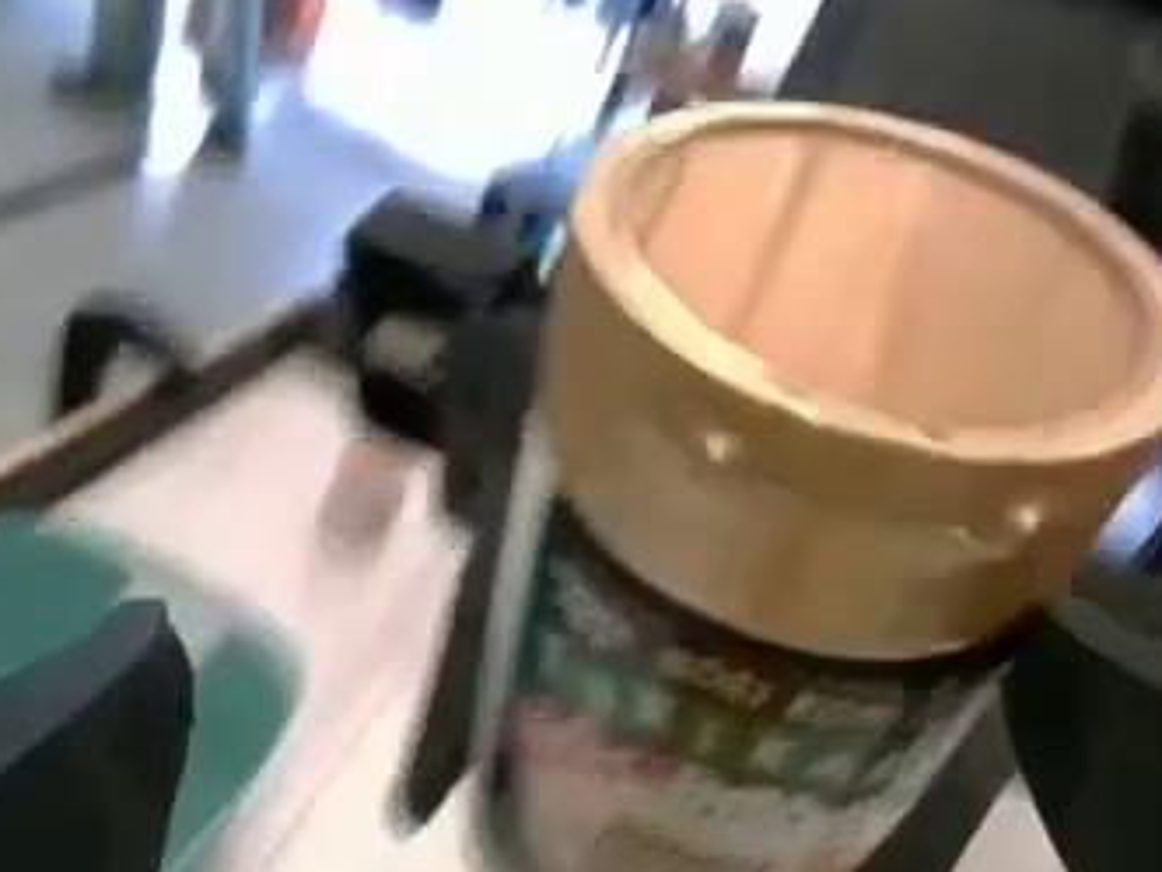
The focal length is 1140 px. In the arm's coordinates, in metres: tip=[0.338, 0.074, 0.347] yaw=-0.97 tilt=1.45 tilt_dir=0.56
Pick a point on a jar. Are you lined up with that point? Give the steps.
Jar: pixel (852, 488)
Spot straight below the gripper: (597, 659)
Offset right in the picture ≈ 0.009 m
Offset up in the picture ≈ -0.011 m (measured parallel to the ground, though from here the point appears above the landing spot)
Picture right, in the arm's axes = (cos(yaw), sin(yaw)) = (cos(-0.97), sin(-0.97)) = (0.565, -0.825)
Picture up, in the arm's axes = (-sin(yaw), cos(yaw)) = (0.825, 0.565)
Move = offset right × picture right + offset up × picture up = 0.009 × (0.565, -0.825) + (-0.011) × (0.825, 0.565) = (-0.004, -0.014) m
Goal = tip + move = (0.338, 0.074) + (-0.004, -0.014) = (0.334, 0.060) m
Distance to move = √((-0.004)² + (-0.014)²) = 0.015 m
Lined up (within 0.02 m)? 0.015 < 0.02, so yes
